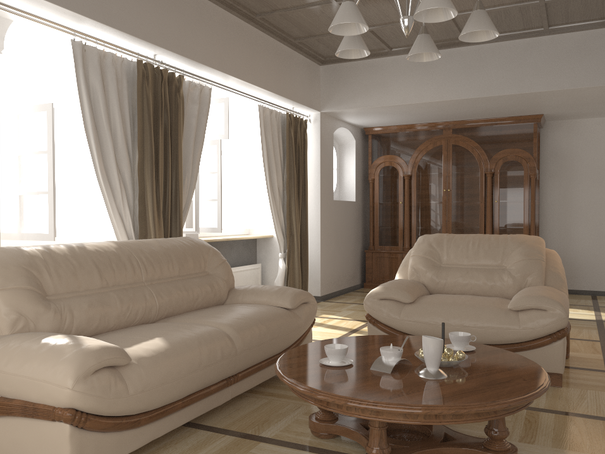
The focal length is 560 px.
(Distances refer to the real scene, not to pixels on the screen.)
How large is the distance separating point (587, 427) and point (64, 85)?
4407 mm

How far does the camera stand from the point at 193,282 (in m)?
3.48

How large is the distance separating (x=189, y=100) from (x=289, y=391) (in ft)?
8.87

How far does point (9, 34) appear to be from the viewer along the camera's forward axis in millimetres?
3863

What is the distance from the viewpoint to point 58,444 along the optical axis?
2001 millimetres

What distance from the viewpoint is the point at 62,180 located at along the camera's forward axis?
4.62 metres

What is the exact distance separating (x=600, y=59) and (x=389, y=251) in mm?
3517

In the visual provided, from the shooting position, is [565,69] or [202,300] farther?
[565,69]

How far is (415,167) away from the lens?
7.76m

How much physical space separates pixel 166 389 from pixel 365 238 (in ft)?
20.1

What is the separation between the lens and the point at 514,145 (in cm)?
721

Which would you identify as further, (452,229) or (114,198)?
(452,229)

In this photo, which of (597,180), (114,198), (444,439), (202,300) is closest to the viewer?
(444,439)

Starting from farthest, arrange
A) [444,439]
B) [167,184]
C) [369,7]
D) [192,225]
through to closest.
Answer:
1. [192,225]
2. [369,7]
3. [167,184]
4. [444,439]

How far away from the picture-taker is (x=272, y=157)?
6.07 metres

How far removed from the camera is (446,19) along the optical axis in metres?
2.22

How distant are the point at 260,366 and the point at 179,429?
596mm

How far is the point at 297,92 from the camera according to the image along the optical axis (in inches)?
246

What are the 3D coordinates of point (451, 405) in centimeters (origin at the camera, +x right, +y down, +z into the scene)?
(51, 61, 193)

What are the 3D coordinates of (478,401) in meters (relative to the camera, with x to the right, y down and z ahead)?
(0.61, 0.61, 1.95)

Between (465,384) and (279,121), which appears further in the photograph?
(279,121)

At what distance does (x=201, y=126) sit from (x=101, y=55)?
1.19m

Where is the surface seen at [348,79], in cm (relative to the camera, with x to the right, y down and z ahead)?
(54, -174, 664)
